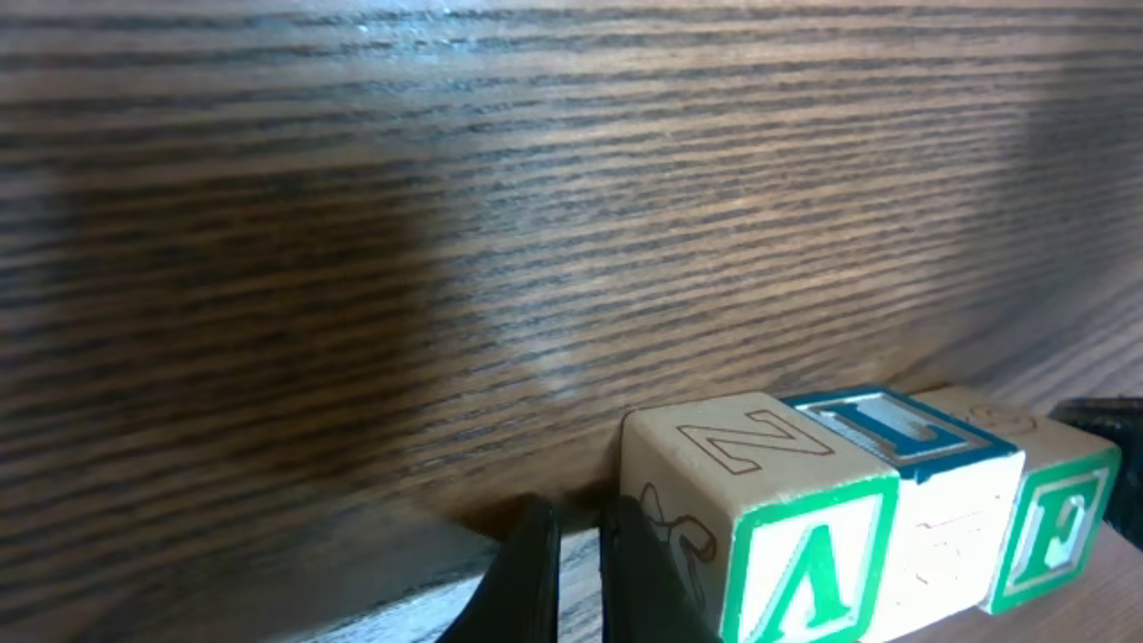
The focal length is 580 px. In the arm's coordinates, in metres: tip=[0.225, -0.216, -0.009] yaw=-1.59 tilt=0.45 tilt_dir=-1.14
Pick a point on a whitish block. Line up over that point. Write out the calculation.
Whitish block: at (958, 465)
Where the gripper would land: (560, 517)
Gap right in the picture ≈ 0.055 m
Gap up in the picture ≈ 0.013 m
Picture right, in the arm's axes = (cos(yaw), sin(yaw)) = (cos(-1.59), sin(-1.59)) = (-0.019, -1.000)
Picture up, in the arm's axes = (-sin(yaw), cos(yaw)) = (1.000, -0.019)
Move = gap right × picture right + gap up × picture up = 0.055 × (-0.019, -1.000) + 0.013 × (1.000, -0.019) = (0.012, -0.055) m
New position = tip + move = (0.225, -0.216) + (0.012, -0.055) = (0.237, -0.271) m
Distance to move = √(0.012² + (-0.055)²) = 0.056 m
Lined up before moving (within 0.02 m)? 0.056 ≥ 0.02, so no
